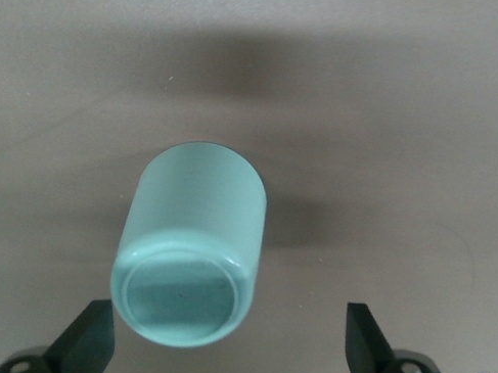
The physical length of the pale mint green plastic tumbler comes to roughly 10.2 cm.
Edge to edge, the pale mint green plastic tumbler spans 5.8 cm.
